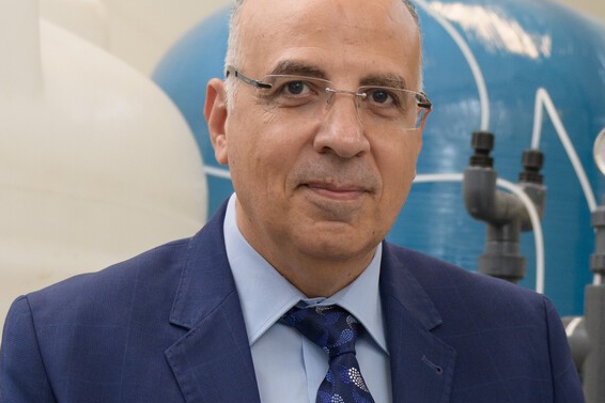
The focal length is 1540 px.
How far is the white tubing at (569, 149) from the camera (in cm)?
259.6
